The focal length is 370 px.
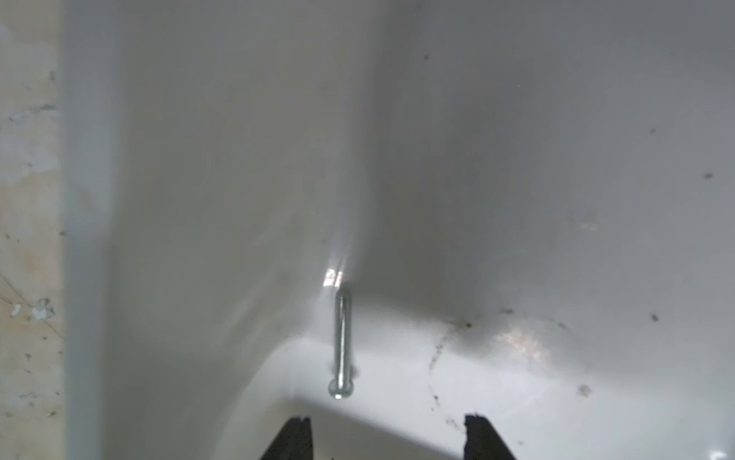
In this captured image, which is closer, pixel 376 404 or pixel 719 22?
pixel 719 22

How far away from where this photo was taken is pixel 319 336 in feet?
0.392

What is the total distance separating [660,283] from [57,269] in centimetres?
18.3

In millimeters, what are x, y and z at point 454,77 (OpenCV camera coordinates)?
(21, -34, 87)

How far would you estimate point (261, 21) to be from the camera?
0.305ft

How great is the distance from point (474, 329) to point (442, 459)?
0.159 ft

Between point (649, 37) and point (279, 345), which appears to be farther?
point (279, 345)

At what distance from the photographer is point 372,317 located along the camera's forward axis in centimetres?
11.4

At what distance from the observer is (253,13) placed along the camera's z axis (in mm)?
93

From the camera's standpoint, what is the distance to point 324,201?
0.104m

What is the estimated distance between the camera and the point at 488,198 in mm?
95

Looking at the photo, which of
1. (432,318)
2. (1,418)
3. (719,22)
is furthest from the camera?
(1,418)

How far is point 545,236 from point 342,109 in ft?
0.203

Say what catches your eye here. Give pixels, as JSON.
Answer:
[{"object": "shallow white plastic storage box", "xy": [224, 120]}]

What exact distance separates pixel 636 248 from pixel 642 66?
1.66 inches

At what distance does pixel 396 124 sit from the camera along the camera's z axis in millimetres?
93

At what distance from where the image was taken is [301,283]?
0.115 meters

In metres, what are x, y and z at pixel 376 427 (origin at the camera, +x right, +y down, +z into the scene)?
(0.004, 0.062, 0.127)
